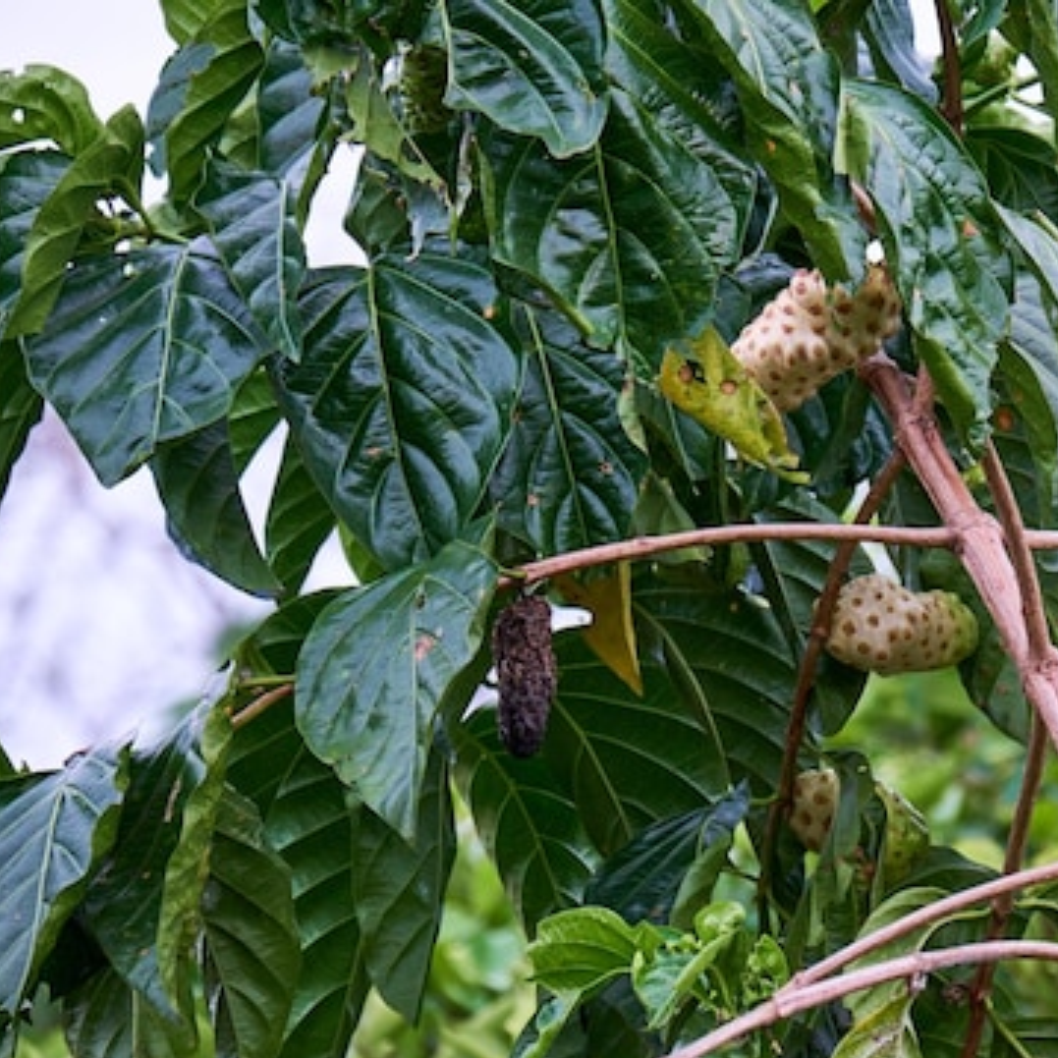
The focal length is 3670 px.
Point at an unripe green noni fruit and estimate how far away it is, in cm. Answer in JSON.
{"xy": [817, 334], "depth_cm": 166.9}
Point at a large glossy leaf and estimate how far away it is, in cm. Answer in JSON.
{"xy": [319, 918], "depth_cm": 181.4}
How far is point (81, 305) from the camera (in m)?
1.63
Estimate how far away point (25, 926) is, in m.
1.58
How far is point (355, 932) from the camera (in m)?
1.82
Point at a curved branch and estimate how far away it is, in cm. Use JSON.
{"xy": [832, 534], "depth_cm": 163.7}
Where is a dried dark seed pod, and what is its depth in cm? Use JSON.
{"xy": [523, 673], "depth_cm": 168.2}
